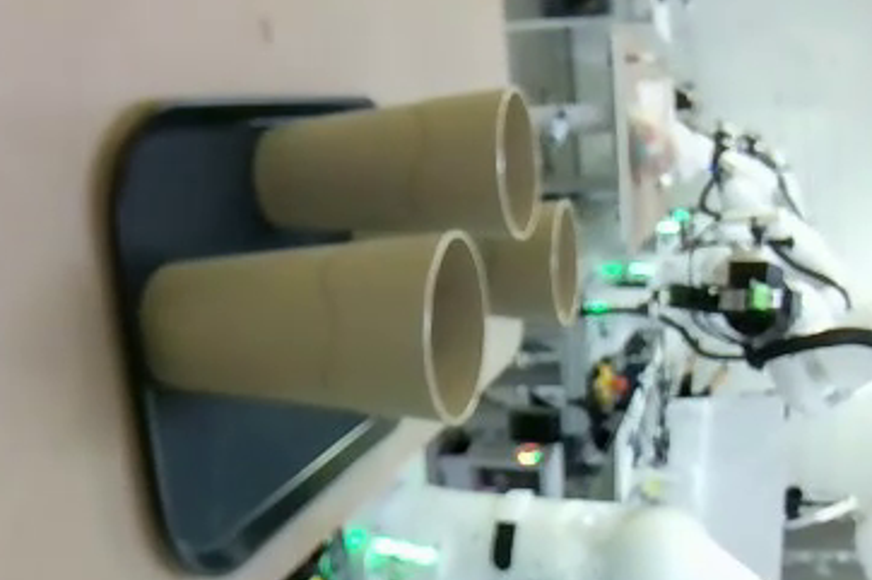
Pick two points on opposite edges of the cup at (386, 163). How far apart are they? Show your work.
Real size ≈ 17.2 cm
Endpoints: (254, 163), (538, 163)
Size in pixels = 538 − 254 = 284 px
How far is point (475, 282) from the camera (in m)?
0.419
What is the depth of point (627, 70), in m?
2.085
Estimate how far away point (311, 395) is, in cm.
40.2
